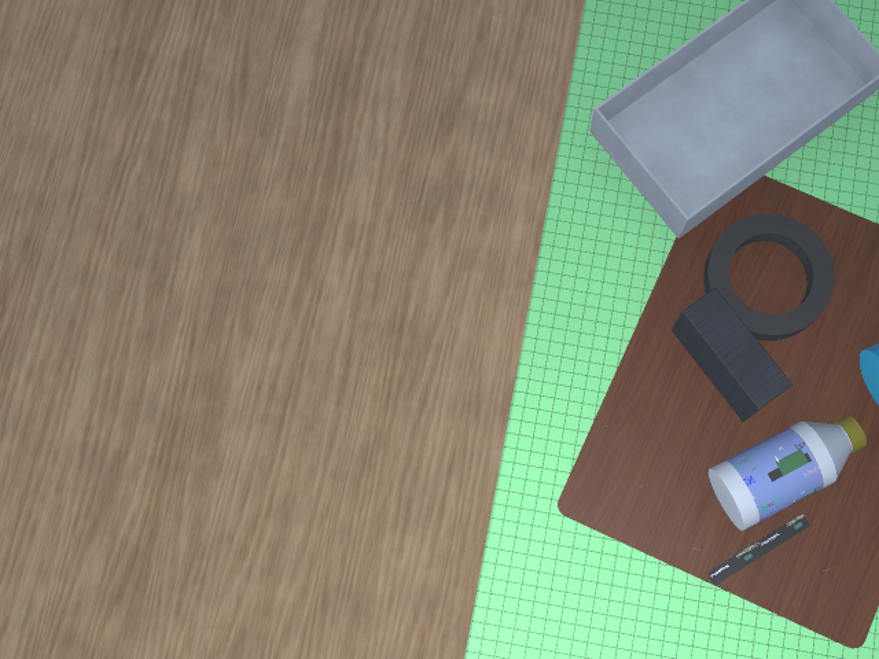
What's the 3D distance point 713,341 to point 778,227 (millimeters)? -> 145 millimeters
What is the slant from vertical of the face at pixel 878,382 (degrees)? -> 0°
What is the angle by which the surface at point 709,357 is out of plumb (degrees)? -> 1°
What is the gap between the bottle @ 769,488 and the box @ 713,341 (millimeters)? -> 23 millimeters
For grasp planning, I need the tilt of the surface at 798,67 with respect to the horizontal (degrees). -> 0°
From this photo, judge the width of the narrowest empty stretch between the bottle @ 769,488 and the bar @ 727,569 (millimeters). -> 20 millimeters
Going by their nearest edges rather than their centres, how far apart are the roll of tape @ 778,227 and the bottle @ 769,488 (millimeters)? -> 80 millimeters
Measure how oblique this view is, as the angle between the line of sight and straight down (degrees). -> 14°
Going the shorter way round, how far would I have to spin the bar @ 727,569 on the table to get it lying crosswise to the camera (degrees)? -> 30°
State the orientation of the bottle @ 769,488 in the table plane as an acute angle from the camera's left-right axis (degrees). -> 26°
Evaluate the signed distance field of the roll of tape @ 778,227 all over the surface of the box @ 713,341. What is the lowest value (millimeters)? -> 6 millimeters
